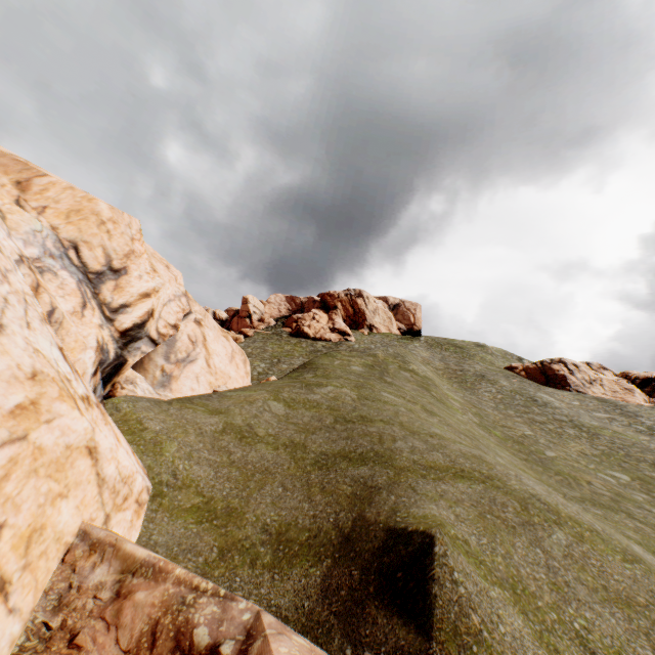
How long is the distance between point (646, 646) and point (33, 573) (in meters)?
9.46

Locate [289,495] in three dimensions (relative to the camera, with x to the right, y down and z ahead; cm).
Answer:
(-101, 444, 864)

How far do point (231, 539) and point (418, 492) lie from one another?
442 cm

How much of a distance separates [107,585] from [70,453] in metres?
2.09

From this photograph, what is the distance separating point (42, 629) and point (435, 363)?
51.4 metres

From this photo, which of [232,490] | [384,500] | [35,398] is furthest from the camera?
[232,490]

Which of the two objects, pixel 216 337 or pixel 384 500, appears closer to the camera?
pixel 384 500

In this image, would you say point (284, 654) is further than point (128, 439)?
No

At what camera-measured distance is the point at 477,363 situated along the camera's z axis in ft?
190

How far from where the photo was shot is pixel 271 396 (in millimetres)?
14898

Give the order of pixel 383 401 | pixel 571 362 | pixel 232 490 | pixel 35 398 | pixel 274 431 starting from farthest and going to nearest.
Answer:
pixel 571 362
pixel 383 401
pixel 274 431
pixel 232 490
pixel 35 398

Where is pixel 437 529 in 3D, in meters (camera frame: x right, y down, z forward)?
(1.92, 3.52, 5.71)

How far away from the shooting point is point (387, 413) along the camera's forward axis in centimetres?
1446

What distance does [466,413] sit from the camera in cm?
2392

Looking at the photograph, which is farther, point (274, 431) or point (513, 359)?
point (513, 359)

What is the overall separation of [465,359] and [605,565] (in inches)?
2219

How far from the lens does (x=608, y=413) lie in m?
34.6

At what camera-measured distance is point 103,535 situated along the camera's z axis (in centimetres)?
528

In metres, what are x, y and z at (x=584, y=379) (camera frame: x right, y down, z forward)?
(38.07, 7.64, 48.44)

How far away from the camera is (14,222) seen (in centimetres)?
862

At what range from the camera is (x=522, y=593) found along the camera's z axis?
18.7 feet

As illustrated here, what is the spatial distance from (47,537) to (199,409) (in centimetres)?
788

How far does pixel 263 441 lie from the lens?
37.1ft
